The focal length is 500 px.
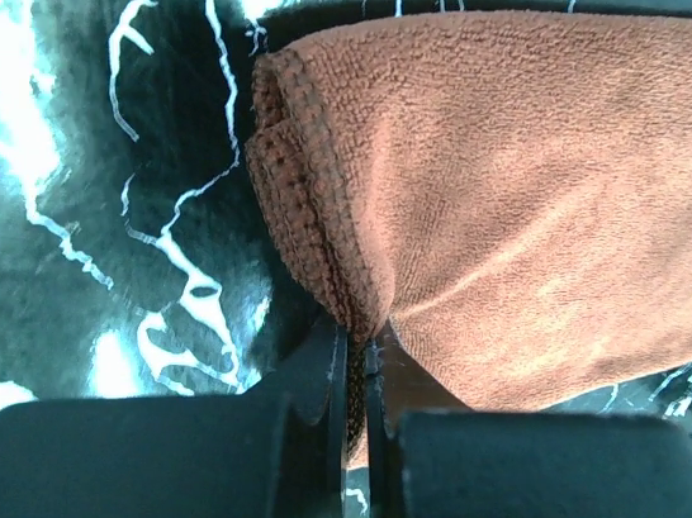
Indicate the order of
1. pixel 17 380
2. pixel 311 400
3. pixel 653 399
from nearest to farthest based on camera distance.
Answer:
pixel 311 400 → pixel 17 380 → pixel 653 399

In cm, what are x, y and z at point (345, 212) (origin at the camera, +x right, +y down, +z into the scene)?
(0.0, -1.0, 10.3)

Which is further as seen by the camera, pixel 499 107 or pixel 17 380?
pixel 17 380

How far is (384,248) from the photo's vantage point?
4.76 inches

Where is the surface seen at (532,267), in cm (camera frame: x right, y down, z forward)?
(5.7, 0.3, 14.9)

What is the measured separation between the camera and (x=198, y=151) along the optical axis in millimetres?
112

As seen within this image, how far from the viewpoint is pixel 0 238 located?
4.30 inches

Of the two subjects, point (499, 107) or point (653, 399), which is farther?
point (653, 399)

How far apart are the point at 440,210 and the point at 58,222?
0.088m

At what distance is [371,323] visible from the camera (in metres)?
0.118

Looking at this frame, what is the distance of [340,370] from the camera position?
0.311 ft

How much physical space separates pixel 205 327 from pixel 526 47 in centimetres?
11.0

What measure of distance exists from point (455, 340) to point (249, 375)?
0.220 feet

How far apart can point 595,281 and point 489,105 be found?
88mm

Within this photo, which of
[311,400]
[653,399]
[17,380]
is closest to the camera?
[311,400]

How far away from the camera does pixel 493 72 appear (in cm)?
10.6

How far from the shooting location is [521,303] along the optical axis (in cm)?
15.7

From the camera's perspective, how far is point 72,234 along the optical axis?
114 millimetres

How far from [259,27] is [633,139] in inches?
3.98

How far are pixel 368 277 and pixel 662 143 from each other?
0.094 m

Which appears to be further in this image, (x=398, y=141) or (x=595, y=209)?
(x=595, y=209)

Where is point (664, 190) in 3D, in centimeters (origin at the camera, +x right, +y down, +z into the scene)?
(10.0, -2.1, 14.9)

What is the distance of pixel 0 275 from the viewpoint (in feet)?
0.374
